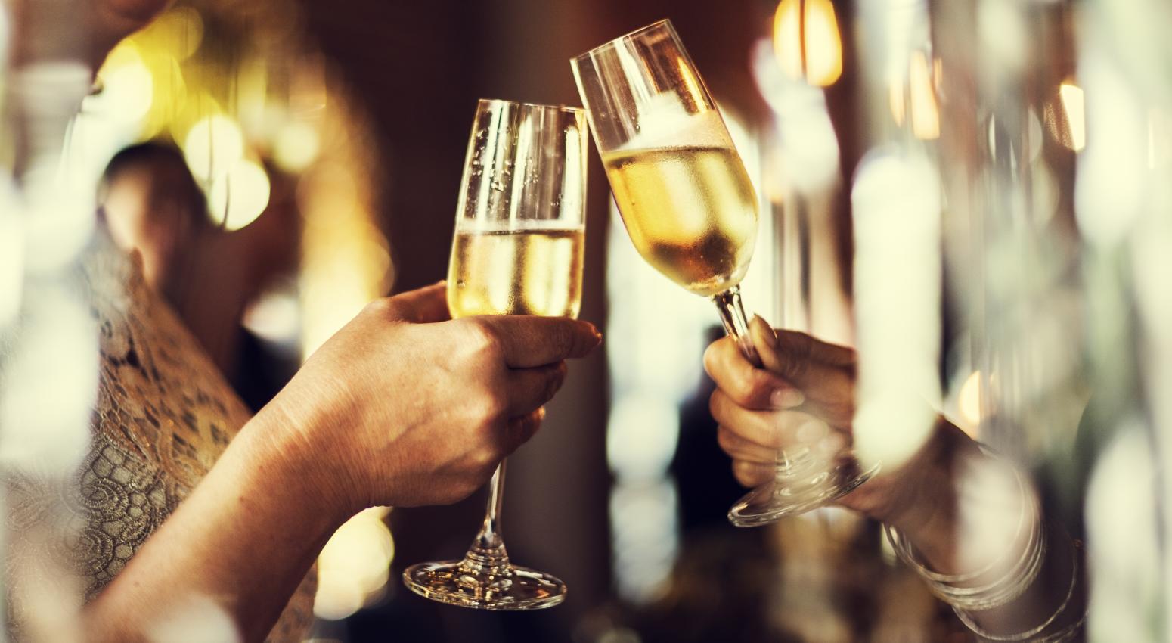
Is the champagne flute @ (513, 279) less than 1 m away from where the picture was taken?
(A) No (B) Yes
B
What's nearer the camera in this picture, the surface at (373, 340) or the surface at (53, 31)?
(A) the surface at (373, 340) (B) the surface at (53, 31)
A
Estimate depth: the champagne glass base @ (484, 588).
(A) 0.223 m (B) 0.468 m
B
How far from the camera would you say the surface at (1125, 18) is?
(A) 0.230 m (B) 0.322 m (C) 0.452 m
C
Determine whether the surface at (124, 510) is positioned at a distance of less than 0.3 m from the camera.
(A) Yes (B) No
B
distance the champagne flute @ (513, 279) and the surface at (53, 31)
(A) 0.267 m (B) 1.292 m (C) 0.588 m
A
